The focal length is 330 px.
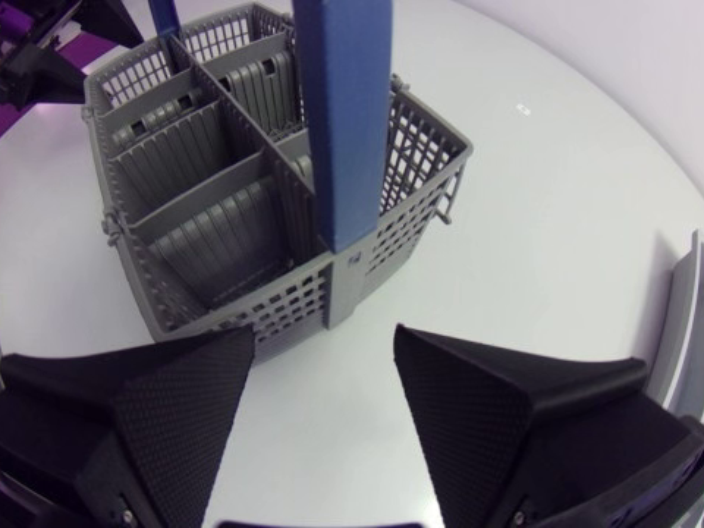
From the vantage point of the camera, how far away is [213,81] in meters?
0.151

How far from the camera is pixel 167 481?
52 millimetres

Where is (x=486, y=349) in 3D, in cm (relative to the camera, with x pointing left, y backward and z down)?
(-3.4, -7.8, 2.2)

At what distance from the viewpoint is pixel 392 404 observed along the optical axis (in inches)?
7.94

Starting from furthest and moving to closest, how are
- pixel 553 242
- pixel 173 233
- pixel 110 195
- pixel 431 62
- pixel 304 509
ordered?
pixel 431 62
pixel 553 242
pixel 304 509
pixel 173 233
pixel 110 195

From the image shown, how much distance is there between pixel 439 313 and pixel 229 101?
0.189 m

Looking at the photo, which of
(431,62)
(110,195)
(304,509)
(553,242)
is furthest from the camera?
(431,62)

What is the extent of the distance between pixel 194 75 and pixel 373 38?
17.6 cm

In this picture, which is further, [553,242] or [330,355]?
[553,242]

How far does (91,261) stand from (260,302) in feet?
0.722

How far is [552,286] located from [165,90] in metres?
0.326

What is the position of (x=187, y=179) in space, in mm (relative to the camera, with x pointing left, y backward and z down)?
(101, -182, -51)

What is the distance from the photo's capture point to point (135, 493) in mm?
39

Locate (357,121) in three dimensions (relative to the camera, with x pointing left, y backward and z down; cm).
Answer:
(-0.2, -7.4, -3.4)

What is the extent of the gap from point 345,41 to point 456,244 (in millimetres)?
218

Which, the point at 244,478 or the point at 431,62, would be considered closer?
the point at 244,478

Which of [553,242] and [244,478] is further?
[553,242]

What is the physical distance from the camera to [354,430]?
19.3cm

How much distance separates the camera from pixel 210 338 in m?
0.084

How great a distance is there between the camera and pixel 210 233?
0.494 ft

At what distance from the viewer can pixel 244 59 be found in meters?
0.190

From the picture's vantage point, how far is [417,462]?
186mm

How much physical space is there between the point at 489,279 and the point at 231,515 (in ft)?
0.821
